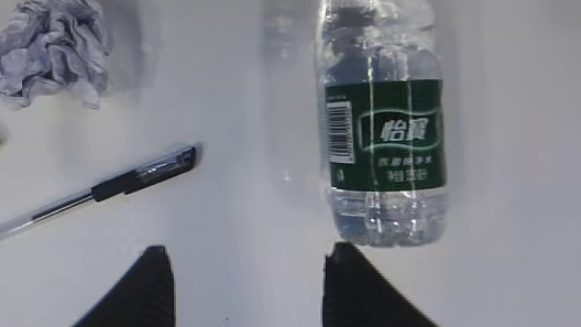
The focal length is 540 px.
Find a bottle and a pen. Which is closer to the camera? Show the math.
Bottle: at (376, 57), depth ≈ 26.5 cm
Pen: at (172, 166), depth ≈ 32.6 cm
Compare the depths: 26.5 < 32.6
Closer: bottle
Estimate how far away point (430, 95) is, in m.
0.268
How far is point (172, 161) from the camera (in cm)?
32.8
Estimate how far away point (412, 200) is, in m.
0.265
